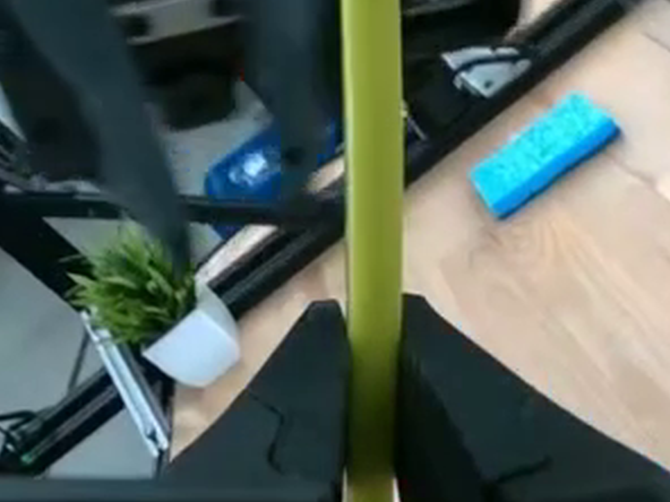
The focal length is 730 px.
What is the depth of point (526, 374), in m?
0.413
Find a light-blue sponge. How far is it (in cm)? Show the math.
Position in the image: (576, 130)
Edges: (482, 198), (600, 110)
Apparent span = √((600 − 482)² + (198 − 110)²) = 147 px
Real span ≈ 10.3 cm
Depth = focal length × real span / apparent span = 730 × 10.3 / 147 = 51.1 cm
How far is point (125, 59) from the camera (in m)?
0.139
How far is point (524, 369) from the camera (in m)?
0.416
